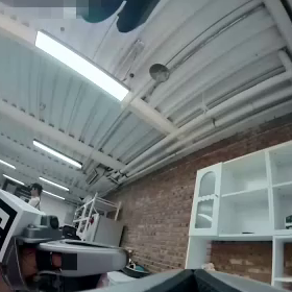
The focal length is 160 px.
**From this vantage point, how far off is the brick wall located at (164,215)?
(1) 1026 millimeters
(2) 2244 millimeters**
2

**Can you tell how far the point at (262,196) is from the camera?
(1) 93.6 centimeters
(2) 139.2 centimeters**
1

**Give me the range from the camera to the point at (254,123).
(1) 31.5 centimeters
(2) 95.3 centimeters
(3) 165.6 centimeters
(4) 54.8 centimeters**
3

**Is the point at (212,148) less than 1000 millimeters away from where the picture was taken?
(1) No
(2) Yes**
1

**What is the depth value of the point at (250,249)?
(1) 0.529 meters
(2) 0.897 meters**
2

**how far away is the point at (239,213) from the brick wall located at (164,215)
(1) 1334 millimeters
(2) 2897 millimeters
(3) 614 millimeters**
1

